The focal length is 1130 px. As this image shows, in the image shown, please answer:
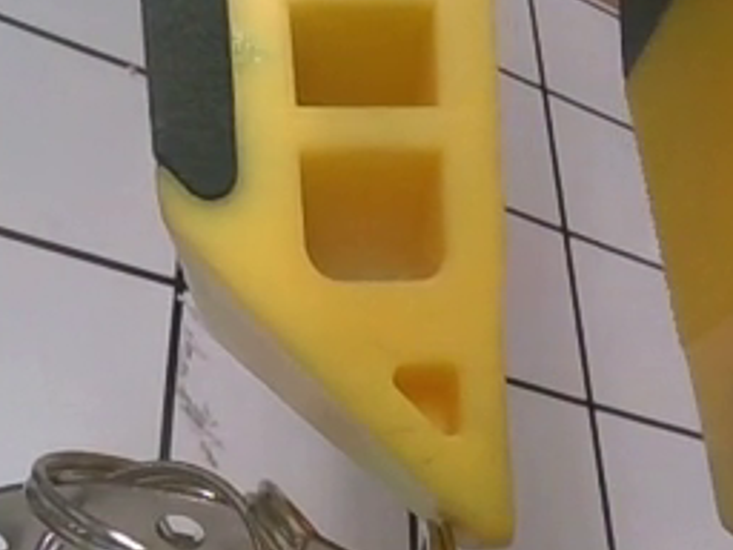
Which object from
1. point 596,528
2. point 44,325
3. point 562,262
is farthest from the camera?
point 562,262

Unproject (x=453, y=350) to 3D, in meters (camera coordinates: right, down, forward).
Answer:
(0.007, 0.006, 0.086)

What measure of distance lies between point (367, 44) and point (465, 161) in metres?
0.01

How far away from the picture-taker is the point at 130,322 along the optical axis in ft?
1.34

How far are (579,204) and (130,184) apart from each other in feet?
0.82

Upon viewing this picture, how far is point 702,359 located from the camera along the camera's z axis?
109mm

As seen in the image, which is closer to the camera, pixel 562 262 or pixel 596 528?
pixel 596 528

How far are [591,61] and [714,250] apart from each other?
0.59 metres

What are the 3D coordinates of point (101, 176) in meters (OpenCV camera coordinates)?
(-0.100, -0.037, 0.435)

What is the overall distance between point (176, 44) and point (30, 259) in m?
0.33

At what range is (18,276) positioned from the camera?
394 millimetres

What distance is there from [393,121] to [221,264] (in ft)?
0.05

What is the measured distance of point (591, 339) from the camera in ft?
1.76

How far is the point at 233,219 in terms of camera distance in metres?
0.08

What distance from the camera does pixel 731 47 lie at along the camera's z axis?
103 mm

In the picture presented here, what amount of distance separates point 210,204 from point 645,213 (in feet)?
1.83

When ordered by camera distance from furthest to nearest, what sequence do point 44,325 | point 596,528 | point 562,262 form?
point 562,262, point 596,528, point 44,325

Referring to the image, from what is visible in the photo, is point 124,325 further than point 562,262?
No

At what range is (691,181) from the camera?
0.11 m

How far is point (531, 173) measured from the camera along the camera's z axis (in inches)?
22.87

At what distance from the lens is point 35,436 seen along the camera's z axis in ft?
1.20

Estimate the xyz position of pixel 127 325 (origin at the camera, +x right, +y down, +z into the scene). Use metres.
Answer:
(-0.085, 0.018, 0.406)
